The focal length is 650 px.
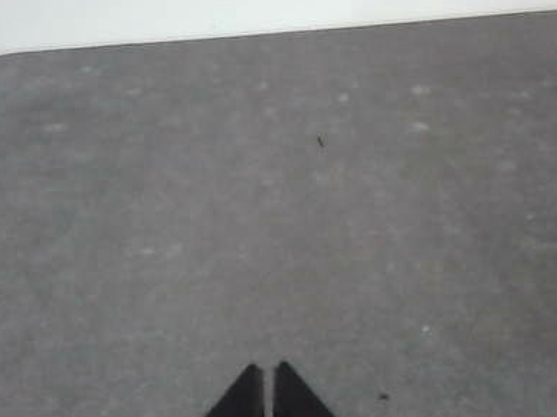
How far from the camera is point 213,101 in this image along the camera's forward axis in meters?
0.55

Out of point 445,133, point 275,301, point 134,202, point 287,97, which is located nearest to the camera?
point 275,301

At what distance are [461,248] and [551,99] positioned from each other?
0.22 meters

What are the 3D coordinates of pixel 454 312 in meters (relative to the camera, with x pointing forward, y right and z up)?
(0.309, 0.083, -0.049)

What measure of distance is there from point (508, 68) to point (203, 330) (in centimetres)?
39.7

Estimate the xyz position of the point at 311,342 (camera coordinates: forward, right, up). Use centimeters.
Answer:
(29.6, 1.5, -6.1)

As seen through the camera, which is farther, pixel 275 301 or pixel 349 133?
pixel 349 133

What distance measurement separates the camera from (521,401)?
261 millimetres

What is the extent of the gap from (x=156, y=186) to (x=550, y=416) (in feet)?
0.89

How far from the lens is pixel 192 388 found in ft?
0.90

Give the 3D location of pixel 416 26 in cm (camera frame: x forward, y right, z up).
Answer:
(69.1, 14.4, 19.0)

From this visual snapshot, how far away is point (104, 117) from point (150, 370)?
299 millimetres

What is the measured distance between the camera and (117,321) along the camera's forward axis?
0.32m

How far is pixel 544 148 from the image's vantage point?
1.456 ft

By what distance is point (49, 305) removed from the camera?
327 millimetres

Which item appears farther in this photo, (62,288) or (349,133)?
(349,133)

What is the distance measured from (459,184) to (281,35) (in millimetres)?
348

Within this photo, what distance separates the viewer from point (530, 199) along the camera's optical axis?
15.38 inches

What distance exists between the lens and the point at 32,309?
326 millimetres

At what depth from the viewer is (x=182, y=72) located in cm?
61.9

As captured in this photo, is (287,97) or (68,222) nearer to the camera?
(68,222)

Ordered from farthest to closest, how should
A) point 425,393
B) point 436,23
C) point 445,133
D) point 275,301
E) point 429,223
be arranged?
point 436,23, point 445,133, point 429,223, point 275,301, point 425,393

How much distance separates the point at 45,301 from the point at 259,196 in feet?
0.47
